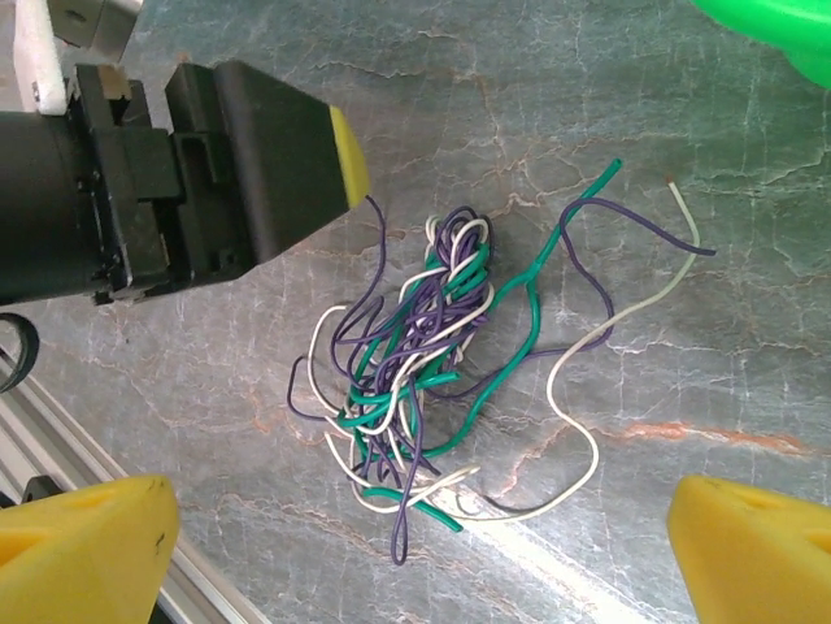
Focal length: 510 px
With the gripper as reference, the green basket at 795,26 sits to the right.
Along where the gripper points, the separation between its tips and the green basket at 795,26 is 3.6 centimeters.
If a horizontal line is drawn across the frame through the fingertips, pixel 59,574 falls below it.
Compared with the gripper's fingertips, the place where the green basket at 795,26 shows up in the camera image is higher.
